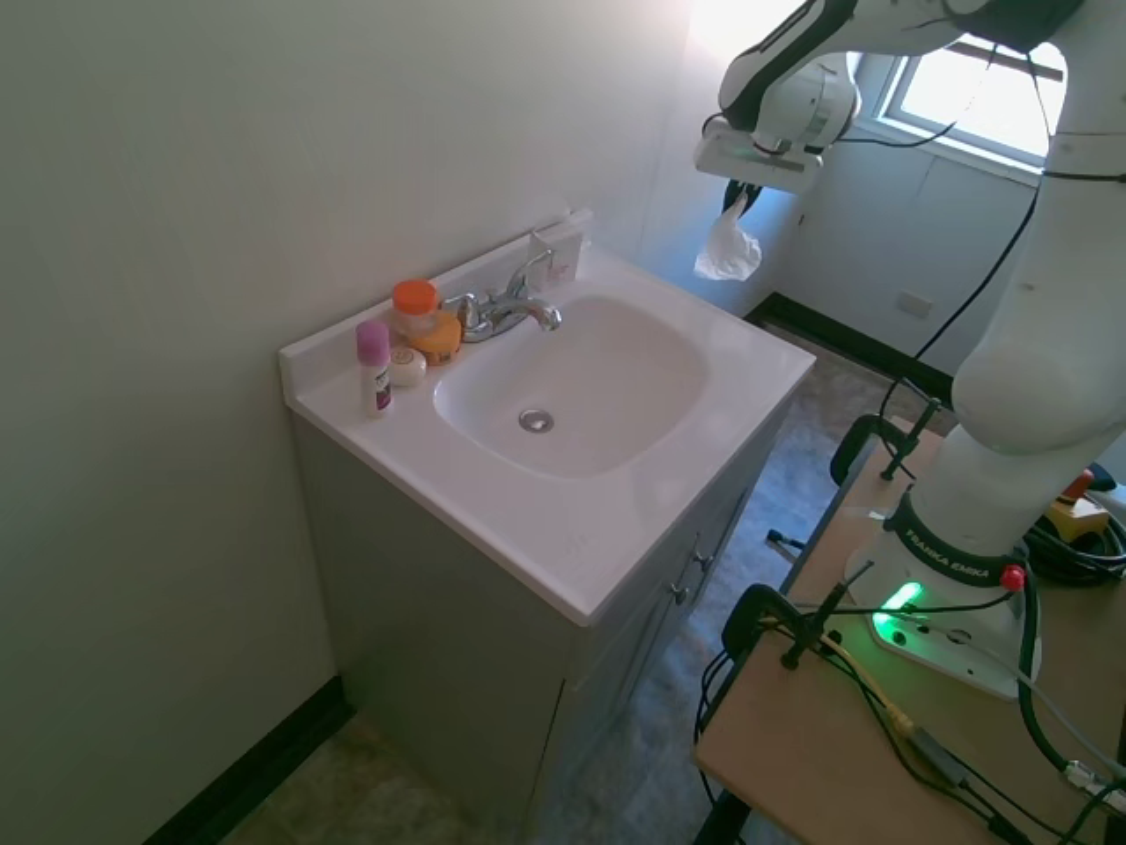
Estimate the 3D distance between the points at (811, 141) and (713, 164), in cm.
18.2
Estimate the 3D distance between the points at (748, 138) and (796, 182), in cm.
11.6
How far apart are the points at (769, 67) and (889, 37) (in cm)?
14.2
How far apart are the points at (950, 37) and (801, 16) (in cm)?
15.9
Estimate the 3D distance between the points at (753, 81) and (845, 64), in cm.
14.5
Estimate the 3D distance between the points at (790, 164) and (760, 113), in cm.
22.1
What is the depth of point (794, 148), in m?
1.031
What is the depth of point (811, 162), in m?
1.065
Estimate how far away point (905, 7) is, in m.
0.681
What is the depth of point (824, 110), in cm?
88.3
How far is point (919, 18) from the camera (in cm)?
68.0
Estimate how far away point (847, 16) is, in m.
0.718
